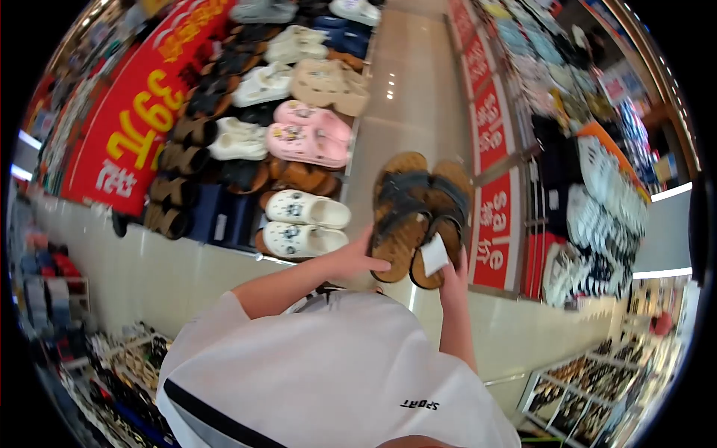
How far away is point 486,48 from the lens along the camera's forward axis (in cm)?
121.4

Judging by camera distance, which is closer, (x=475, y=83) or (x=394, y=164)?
(x=394, y=164)

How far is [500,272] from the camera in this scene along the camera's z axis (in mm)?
1042

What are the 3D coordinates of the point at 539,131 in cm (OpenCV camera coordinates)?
(95.8, -50.8, 81.9)

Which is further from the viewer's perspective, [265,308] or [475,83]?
[475,83]

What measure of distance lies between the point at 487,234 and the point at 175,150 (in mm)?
1595

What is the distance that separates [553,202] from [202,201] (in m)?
1.381

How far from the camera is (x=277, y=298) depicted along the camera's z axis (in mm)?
353

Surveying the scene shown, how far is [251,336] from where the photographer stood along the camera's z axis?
19.1 cm

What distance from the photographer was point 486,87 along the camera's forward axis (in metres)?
1.293

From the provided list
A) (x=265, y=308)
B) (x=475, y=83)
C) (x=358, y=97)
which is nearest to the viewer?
(x=265, y=308)

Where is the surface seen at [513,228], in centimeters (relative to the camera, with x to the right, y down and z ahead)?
(82.7, -0.6, 98.8)

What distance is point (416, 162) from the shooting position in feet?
1.468

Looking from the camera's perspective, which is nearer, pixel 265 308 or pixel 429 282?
pixel 265 308

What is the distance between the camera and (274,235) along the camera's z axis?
0.624 metres

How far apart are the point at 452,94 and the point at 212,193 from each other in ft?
7.074

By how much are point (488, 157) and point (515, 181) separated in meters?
0.373

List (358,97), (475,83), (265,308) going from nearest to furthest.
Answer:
(265,308) < (358,97) < (475,83)

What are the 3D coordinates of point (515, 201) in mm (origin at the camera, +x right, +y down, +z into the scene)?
(859, -153, 1004)

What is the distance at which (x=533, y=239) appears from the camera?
2.746ft

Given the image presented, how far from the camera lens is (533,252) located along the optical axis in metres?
0.826

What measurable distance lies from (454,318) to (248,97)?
897 millimetres

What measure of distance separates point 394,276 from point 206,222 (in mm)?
563
